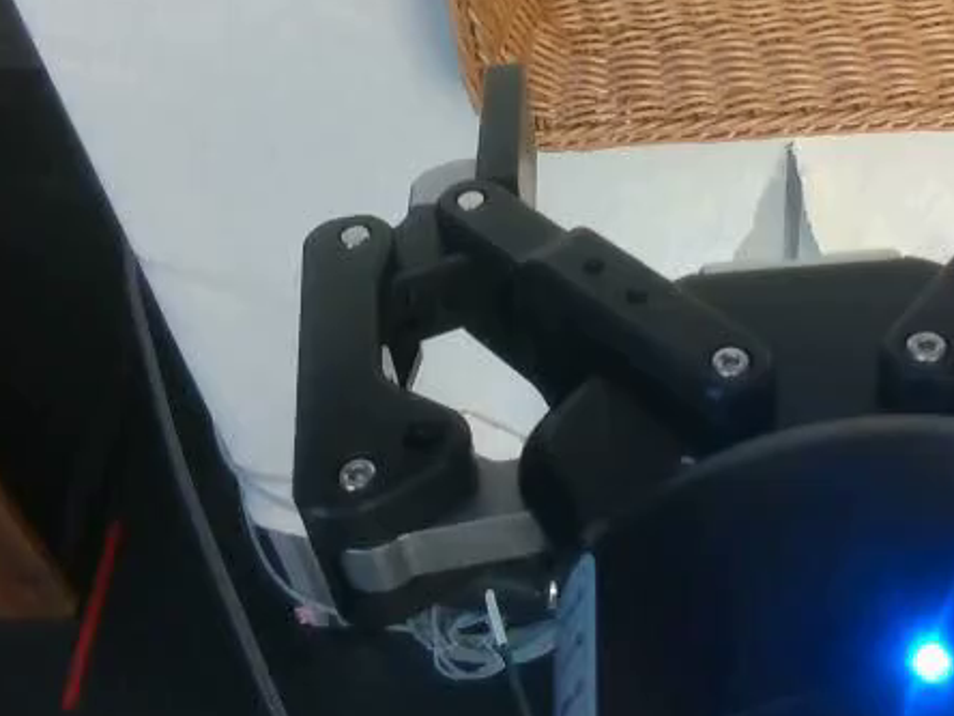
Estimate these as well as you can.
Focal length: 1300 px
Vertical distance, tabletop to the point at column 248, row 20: 0.0 centimetres
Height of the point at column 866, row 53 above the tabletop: 2.7 centimetres
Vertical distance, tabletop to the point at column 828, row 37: 2.0 centimetres
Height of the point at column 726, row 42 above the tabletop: 2.0 centimetres
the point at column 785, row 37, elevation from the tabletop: 1.9 centimetres
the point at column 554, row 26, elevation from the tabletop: 1.6 centimetres
